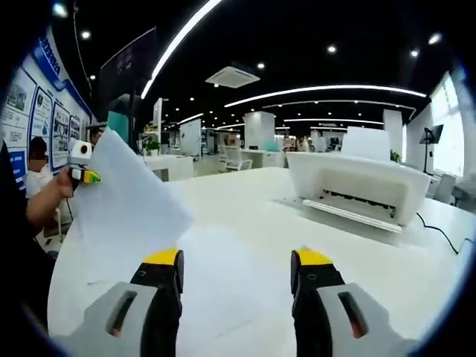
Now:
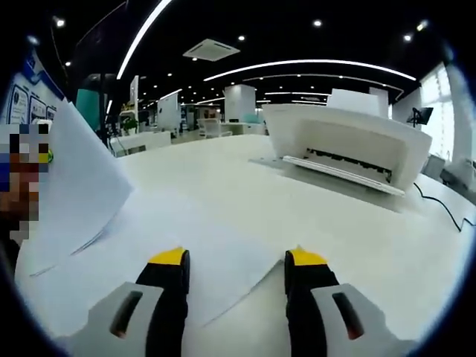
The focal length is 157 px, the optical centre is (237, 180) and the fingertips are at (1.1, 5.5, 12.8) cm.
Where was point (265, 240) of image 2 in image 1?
[285, 270]
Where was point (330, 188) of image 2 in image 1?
[341, 228]
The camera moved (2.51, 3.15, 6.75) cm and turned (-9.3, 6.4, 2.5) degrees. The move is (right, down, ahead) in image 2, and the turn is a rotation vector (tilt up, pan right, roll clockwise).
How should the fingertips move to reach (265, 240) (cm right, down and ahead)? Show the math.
Match in image 1: (285, 270)
Lens distortion: too large to triangulate
Depth ≈ 14.1 cm
Right of the camera ≈ 2.7 cm
Down from the camera ≈ 5.7 cm
Offset = (right, down, depth) - fingertips = (2.7, 5.7, 14.1) - (1.1, 5.5, 12.8) = (1.6, 0.2, 1.3) cm
Between the fingers? maybe
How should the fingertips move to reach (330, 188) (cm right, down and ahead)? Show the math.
Match in image 1: (341, 228)
Lens distortion: too large to triangulate
Depth ≈ 24.8 cm
Right of the camera ≈ 16.9 cm
Down from the camera ≈ 1.4 cm
Offset = (right, down, depth) - fingertips = (16.9, 1.4, 24.8) - (1.1, 5.5, 12.8) = (15.8, -4.1, 12.0) cm
Between the fingers? no
